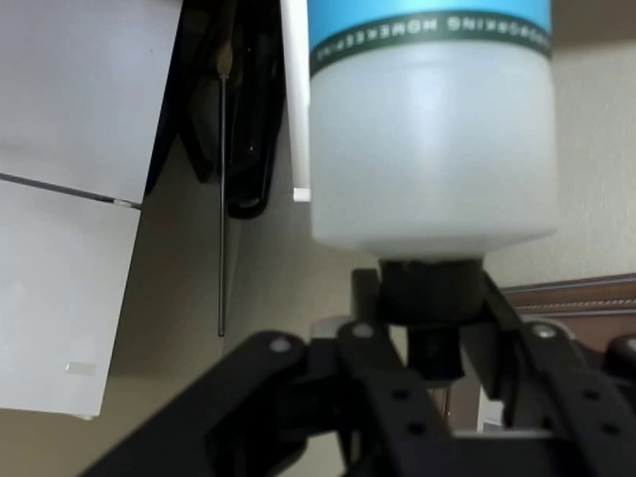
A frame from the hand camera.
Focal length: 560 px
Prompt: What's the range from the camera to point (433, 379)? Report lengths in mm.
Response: It's 139mm away.

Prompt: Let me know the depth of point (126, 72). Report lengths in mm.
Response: Approximately 1239mm.

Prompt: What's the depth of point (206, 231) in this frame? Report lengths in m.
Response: Approximately 1.935m.

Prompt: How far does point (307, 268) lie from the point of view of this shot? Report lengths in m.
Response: Roughly 1.326m.

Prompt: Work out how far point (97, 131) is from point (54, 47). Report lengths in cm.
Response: It comes to 18.5cm.

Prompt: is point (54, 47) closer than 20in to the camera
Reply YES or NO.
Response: NO

